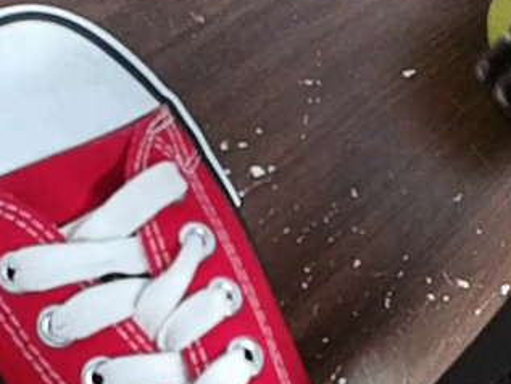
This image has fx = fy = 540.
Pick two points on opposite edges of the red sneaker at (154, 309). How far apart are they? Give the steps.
Real size ≈ 7.4 cm
Edge pixels: (1, 372), (259, 267)
Size in pixels = √((259 - 1)² + (372 - 267)²) = 279 px
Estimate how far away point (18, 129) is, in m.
0.127
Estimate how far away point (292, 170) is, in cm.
20.7
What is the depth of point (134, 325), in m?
0.128
